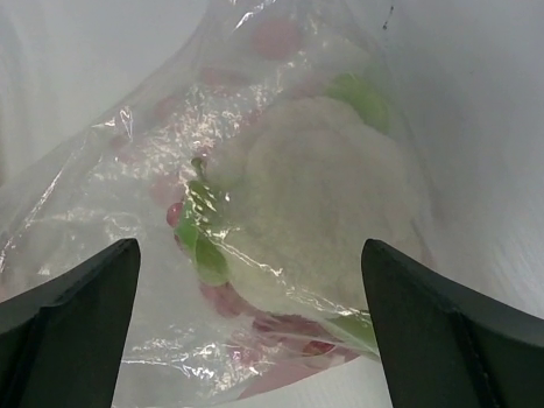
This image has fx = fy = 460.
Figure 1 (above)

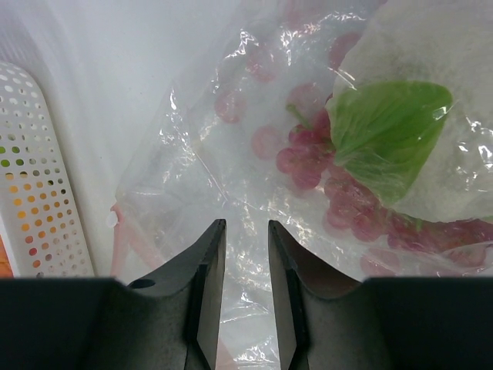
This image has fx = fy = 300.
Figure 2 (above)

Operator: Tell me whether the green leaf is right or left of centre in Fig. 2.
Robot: right
